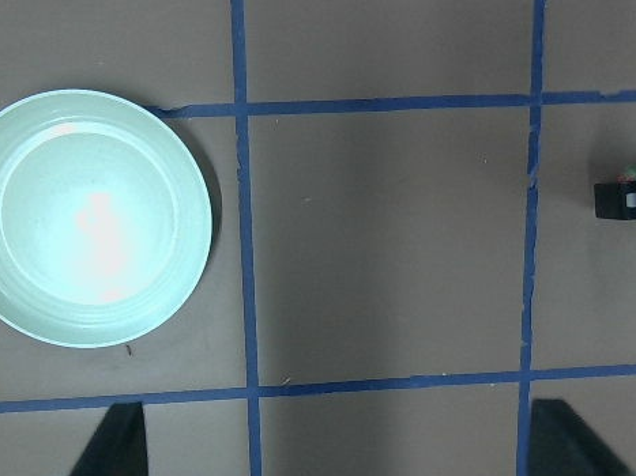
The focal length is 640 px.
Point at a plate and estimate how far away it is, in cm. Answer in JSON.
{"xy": [78, 210], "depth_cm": 49.8}
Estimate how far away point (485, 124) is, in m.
0.515
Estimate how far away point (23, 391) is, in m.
0.528
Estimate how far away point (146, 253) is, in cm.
50.7
